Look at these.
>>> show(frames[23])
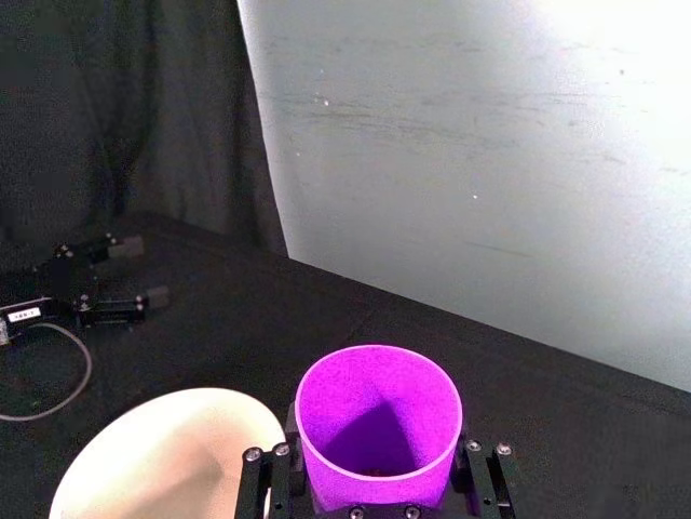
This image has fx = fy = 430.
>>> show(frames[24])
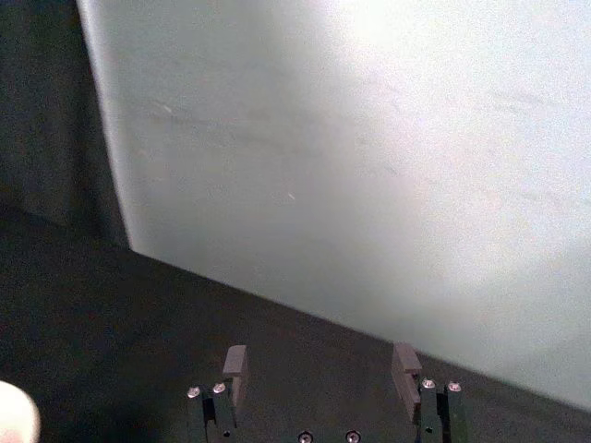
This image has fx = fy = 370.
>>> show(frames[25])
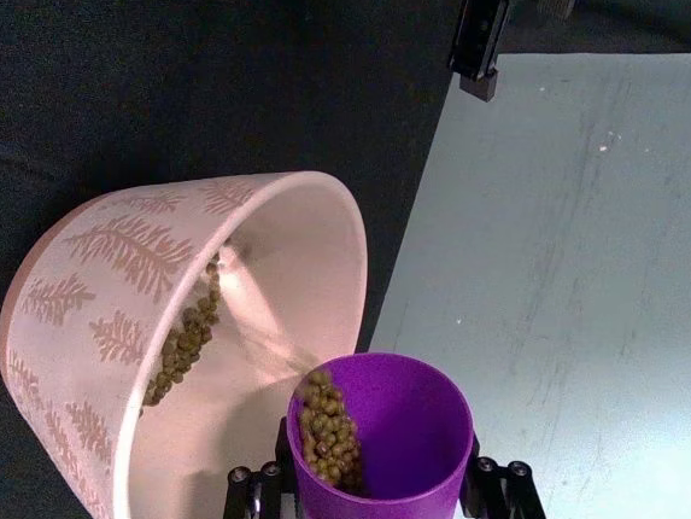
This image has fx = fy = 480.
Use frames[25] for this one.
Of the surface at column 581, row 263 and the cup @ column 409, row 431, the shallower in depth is the cup @ column 409, row 431.
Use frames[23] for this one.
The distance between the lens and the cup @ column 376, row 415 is 0.16 metres.
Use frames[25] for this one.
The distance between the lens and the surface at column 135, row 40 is 0.16 metres.
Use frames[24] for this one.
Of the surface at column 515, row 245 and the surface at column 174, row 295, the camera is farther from the surface at column 515, row 245.
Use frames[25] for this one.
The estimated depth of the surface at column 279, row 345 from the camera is 0.22 metres.
